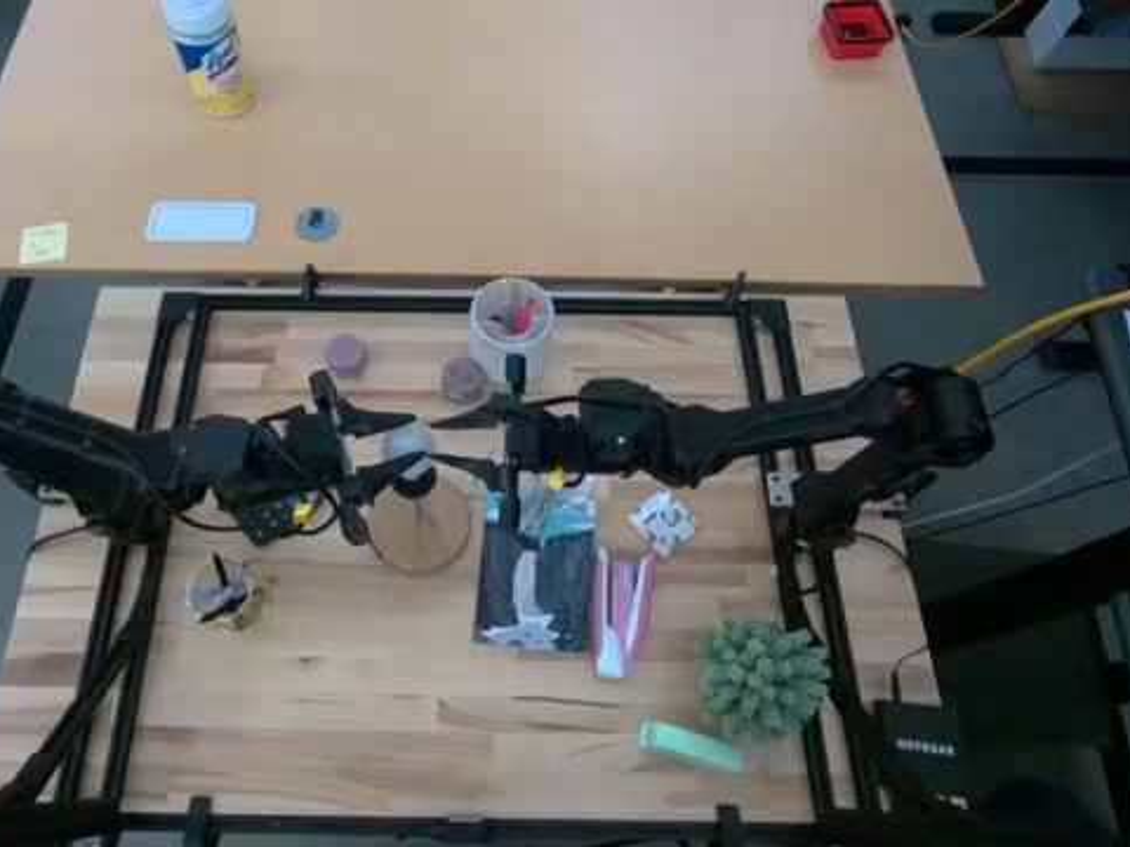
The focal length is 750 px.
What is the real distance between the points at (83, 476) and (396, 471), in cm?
39.1
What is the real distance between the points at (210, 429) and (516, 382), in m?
0.298
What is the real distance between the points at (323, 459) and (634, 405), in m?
0.290
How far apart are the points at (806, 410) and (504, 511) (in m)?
0.298
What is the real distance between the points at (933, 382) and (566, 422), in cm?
34.2
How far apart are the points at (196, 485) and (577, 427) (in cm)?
37.9
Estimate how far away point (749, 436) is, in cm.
71.5
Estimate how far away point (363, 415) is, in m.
0.776
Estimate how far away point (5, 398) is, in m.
0.697
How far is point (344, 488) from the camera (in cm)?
74.2
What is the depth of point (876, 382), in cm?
67.4
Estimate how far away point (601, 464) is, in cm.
75.3
